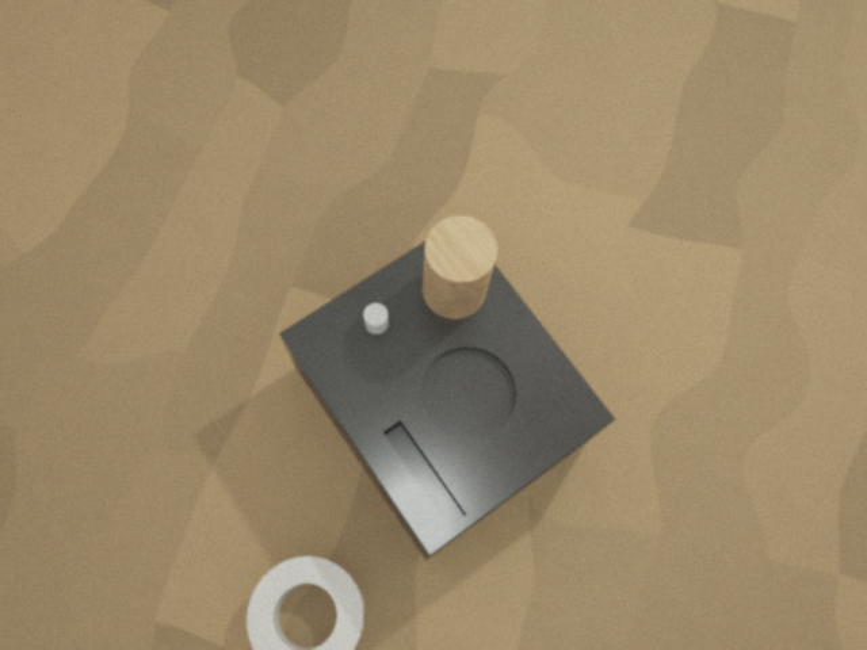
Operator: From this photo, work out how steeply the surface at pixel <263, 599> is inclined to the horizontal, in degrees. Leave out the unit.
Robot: 0
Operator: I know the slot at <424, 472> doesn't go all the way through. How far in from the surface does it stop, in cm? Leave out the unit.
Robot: 1.3
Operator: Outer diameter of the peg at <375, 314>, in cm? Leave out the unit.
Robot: 1.1
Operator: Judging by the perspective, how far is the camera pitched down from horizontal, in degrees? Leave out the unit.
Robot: 72
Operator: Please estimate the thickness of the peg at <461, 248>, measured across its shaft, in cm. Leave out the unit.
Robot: 3.2
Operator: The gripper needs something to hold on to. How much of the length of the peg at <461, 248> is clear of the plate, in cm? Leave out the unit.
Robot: 5.1
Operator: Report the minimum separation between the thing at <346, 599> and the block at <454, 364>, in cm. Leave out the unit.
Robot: 3.7
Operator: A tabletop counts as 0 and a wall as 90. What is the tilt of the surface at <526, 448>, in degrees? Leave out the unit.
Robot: 0
